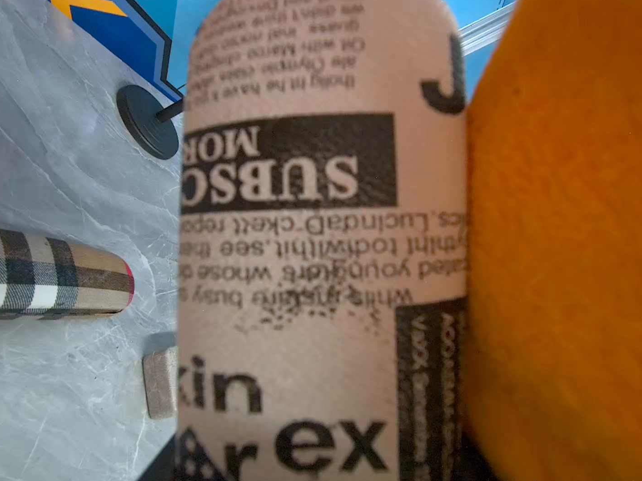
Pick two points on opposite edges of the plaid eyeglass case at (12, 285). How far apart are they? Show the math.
Physical span ≈ 6.2 cm
Edge pixels: (11, 319), (16, 231)
Span in pixels = sqrt((16 - 11)^2 + (319 - 231)^2) = 88 px
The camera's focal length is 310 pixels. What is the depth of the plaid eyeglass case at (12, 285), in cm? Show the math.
Depth = focal length * physical span / span in pixels = 310 * 6.2 / 88 = 21.8 cm
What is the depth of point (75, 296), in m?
0.26
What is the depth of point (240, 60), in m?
0.06
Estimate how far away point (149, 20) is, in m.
0.48
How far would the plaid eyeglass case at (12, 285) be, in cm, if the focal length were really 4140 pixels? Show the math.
Depth = focal length * physical span / span in pixels = 4140 * 6.2 / 88 = 291.7 cm
